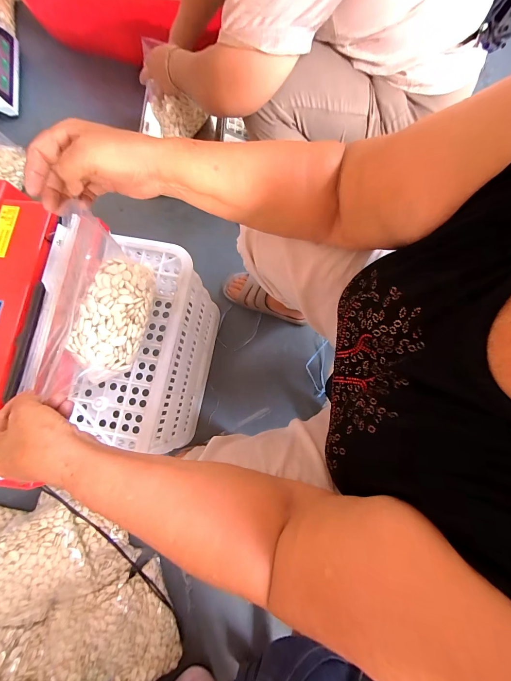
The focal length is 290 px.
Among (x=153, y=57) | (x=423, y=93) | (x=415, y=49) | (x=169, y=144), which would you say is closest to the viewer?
(x=169, y=144)

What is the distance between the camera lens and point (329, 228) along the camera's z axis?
35.3 cm

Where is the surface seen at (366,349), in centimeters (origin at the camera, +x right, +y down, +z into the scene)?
(12.1, 1.0, 31.2)

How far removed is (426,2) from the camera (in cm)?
43.0

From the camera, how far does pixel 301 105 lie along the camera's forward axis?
51.6 cm

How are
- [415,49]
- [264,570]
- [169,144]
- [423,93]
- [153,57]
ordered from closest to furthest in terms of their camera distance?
[264,570]
[169,144]
[415,49]
[423,93]
[153,57]

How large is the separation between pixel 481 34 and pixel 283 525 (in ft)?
2.698

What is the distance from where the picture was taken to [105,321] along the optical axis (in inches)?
17.30

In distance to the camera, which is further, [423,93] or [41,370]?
[423,93]

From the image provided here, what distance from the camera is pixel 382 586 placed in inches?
6.88

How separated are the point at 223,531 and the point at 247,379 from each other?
1.844 feet

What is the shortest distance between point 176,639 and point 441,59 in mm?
1256

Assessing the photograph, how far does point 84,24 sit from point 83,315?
1.021 m

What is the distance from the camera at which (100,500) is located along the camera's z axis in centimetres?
25.3

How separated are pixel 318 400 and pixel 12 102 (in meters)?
1.335

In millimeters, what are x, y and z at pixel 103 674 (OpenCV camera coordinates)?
(-322, 709, 617)

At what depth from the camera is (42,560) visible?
62.5 cm

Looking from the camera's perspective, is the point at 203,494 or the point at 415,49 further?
the point at 415,49

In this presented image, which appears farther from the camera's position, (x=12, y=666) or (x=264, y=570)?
(x=12, y=666)

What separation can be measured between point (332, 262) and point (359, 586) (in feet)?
1.151

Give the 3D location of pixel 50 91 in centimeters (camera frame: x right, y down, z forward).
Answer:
(-68.8, -83.8, 98.6)

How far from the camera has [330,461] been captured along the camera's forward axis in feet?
1.057

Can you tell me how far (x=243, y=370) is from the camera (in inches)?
31.85
